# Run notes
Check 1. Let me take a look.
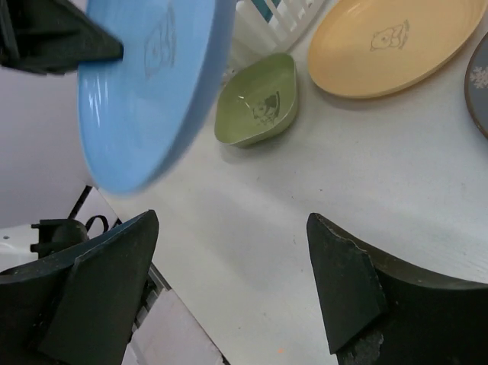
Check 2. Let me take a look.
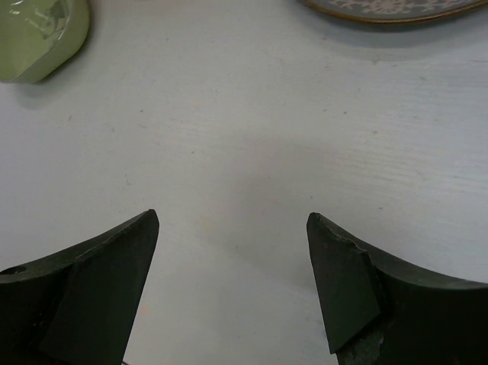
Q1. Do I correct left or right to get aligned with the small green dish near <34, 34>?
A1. left

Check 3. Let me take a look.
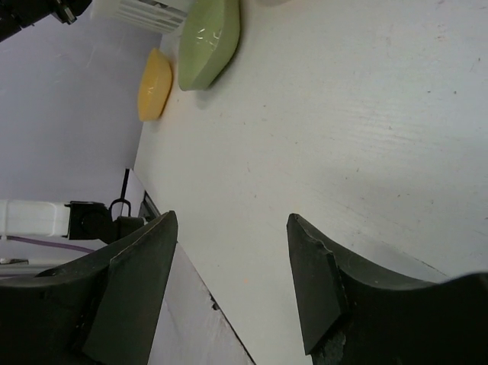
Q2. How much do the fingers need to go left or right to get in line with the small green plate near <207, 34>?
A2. left 5 cm

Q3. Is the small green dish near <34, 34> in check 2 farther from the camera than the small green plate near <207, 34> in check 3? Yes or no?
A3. no

